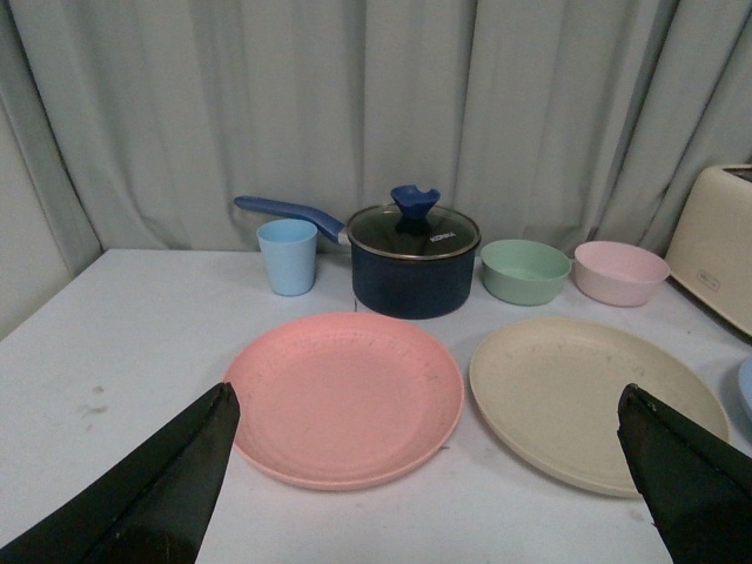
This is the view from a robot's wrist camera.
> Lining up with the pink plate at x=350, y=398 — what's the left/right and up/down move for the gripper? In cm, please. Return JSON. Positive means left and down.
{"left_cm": 3.3, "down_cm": 25.2}
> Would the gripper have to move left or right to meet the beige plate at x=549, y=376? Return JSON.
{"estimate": "right"}
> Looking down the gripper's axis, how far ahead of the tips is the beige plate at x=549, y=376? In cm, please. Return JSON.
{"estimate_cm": 29.8}
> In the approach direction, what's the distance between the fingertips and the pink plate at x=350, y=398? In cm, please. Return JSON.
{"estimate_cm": 26.4}
